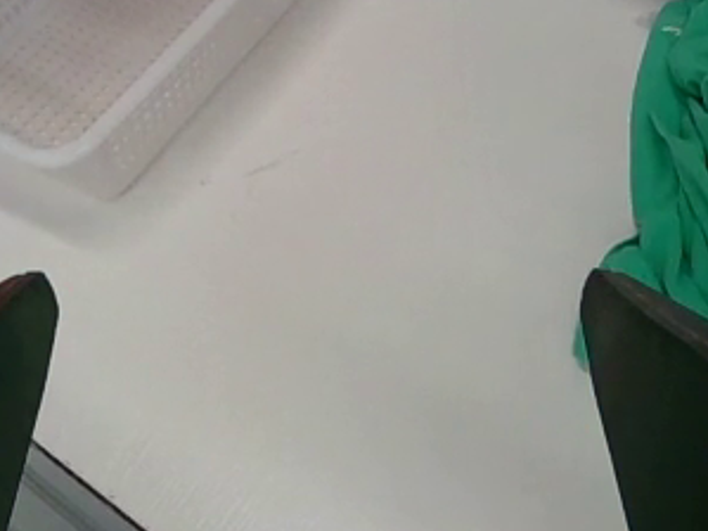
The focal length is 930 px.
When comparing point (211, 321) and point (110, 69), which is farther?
point (110, 69)

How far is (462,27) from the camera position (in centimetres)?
69.1

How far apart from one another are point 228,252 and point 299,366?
9.8cm

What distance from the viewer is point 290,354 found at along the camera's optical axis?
0.57 meters

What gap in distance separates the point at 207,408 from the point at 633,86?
0.36 meters

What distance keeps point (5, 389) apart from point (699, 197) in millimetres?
483

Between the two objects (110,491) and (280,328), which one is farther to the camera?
(280,328)

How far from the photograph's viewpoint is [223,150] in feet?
2.16

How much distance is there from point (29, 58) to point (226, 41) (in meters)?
0.19

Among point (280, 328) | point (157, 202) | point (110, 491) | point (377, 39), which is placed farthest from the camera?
point (377, 39)

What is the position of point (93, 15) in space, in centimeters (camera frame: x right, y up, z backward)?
(-21.5, 20.7, -74.0)

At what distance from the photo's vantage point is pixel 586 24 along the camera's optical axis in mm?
677

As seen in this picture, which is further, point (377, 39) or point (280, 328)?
point (377, 39)

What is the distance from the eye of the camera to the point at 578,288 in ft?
1.87

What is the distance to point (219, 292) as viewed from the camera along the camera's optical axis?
0.60 meters

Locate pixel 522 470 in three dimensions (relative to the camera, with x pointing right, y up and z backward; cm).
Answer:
(9.1, -11.0, -51.8)

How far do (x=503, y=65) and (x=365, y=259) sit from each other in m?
0.19

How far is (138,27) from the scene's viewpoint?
72.7cm

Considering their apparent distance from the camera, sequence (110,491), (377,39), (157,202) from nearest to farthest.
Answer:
(110,491) → (157,202) → (377,39)

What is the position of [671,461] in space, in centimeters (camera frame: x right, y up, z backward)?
(3.9, -2.4, -11.8)

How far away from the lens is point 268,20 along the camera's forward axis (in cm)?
69.3

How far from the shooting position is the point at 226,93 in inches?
27.04

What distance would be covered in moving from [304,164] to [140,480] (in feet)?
0.78
